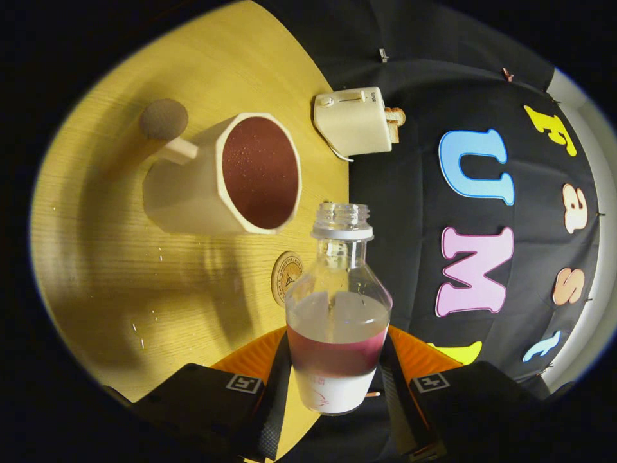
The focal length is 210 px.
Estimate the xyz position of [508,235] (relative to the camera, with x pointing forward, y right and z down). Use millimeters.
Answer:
(482, 684, 7)

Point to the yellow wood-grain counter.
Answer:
(116, 270)

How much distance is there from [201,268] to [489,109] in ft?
3.600

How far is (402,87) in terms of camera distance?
636 millimetres

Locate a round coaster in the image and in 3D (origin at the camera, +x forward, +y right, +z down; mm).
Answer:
(287,275), at (303, -32, 73)

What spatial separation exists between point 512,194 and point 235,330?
89.0 cm

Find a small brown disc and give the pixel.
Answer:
[164, 119]

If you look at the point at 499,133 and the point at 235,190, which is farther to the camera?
the point at 499,133

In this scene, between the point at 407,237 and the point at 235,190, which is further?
the point at 407,237

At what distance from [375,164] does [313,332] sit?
71.2 cm

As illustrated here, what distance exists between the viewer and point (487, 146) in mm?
503

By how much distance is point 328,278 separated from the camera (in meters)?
0.098

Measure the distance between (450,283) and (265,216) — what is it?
70.1 centimetres

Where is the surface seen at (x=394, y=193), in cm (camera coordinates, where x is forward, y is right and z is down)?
(65.5, 28.4, -15.1)

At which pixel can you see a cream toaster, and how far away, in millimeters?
[353,121], 379 millimeters

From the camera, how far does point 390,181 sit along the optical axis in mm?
660

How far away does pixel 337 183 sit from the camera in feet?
1.864

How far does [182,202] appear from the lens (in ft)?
0.345

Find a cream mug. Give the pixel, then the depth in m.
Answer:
(205, 186), 0.089 m

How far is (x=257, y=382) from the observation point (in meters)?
0.066

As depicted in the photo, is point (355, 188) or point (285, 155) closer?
point (285, 155)

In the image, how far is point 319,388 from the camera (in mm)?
98
